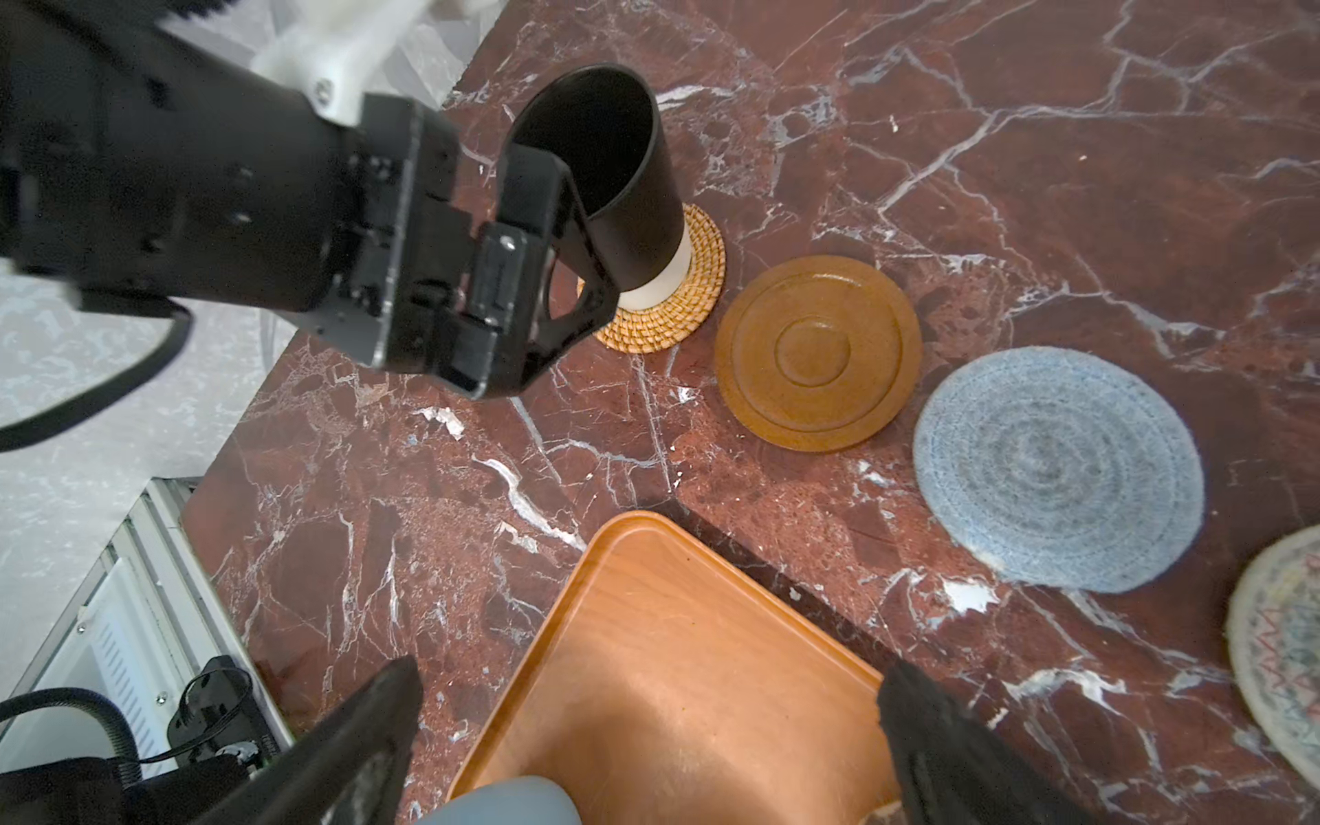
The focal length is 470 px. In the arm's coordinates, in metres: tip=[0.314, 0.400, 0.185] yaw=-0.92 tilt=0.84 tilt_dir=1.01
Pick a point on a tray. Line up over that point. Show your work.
Tray: at (685, 702)
Going straight down, the gripper lands at: (756, 614)
Error right in the image: about -0.041 m
Error up in the image: about -0.042 m
Image right, in the arm's axes = (cos(yaw), sin(yaw)) = (cos(-0.92), sin(-0.92)) = (0.606, -0.796)
Image up, in the arm's axes = (-sin(yaw), cos(yaw)) = (0.796, 0.606)
Move = error right * image right + error up * image up = -0.041 * (0.606, -0.796) + (-0.042) * (0.796, 0.606) = (-0.058, 0.007) m
Goal = tip + move = (0.314, 0.400) + (-0.058, 0.007) = (0.256, 0.407) m
Distance to move = sqrt((-0.058)^2 + 0.007^2) = 0.058 m
Lined up before moving (within 0.02 m)? 0.058 >= 0.02, so no
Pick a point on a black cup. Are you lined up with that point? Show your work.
Black cup: at (588, 118)
Going straight down, the gripper lands at: (756, 614)
Error right in the image: about -0.059 m
Error up in the image: about 0.246 m
Image right, in the arm's axes = (cos(yaw), sin(yaw)) = (cos(-0.92), sin(-0.92)) = (0.606, -0.796)
Image up, in the arm's axes = (-sin(yaw), cos(yaw)) = (0.796, 0.606)
Move = error right * image right + error up * image up = -0.059 * (0.606, -0.796) + 0.246 * (0.796, 0.606) = (0.160, 0.196) m
Goal = tip + move = (0.314, 0.400) + (0.160, 0.196) = (0.474, 0.596) m
Distance to move = sqrt(0.160^2 + 0.196^2) = 0.253 m
Lined up (within 0.02 m)? 0.253 >= 0.02, so no
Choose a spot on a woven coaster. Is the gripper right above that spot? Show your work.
Woven coaster: at (648, 331)
Going straight down, the gripper lands at: (756, 614)
Error right in the image: about -0.055 m
Error up in the image: about 0.162 m
Image right, in the arm's axes = (cos(yaw), sin(yaw)) = (cos(-0.92), sin(-0.92)) = (0.606, -0.796)
Image up, in the arm's axes = (-sin(yaw), cos(yaw)) = (0.796, 0.606)
Move = error right * image right + error up * image up = -0.055 * (0.606, -0.796) + 0.162 * (0.796, 0.606) = (0.096, 0.142) m
Goal = tip + move = (0.314, 0.400) + (0.096, 0.142) = (0.410, 0.542) m
Distance to move = sqrt(0.096^2 + 0.142^2) = 0.171 m
Lined up (within 0.02 m)? 0.171 >= 0.02, so no
